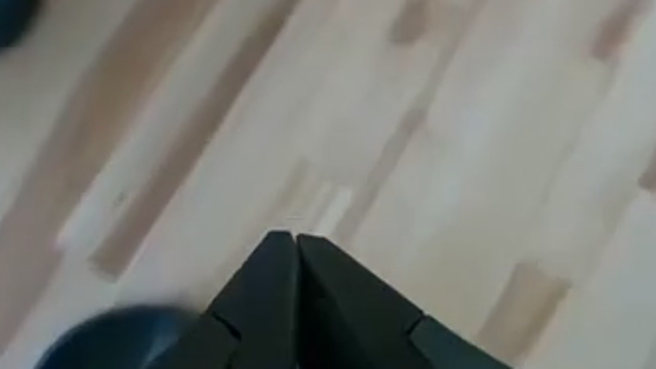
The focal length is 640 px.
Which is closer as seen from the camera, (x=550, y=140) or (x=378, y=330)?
(x=378, y=330)

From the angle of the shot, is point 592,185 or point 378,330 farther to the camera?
point 592,185

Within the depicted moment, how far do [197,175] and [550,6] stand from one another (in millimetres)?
247

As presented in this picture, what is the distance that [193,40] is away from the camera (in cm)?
38.6

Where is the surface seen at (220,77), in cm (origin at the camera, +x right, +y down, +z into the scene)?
(-6.7, -6.6, 38.4)

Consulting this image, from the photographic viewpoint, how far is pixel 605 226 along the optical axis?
15.49 inches

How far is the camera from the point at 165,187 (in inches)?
14.48

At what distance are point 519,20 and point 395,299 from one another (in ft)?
1.211

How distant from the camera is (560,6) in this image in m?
0.419

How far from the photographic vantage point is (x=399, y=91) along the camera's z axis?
15.56 inches

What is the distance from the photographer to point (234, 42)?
38.9 centimetres

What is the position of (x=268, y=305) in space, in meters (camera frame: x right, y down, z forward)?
(-0.007, 0.014, 0.077)

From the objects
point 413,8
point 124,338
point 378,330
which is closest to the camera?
point 378,330

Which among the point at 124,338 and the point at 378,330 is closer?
the point at 378,330

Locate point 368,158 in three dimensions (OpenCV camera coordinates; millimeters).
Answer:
(22, -16, 385)

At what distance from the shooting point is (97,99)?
373 mm

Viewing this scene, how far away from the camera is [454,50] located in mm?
405

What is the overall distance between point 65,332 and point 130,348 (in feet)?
0.128

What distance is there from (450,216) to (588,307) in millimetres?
90

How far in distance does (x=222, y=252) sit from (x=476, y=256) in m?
0.145

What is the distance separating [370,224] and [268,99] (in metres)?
0.097

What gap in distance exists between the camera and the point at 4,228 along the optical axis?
0.354 metres

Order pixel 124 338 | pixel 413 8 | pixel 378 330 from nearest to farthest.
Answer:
1. pixel 378 330
2. pixel 124 338
3. pixel 413 8
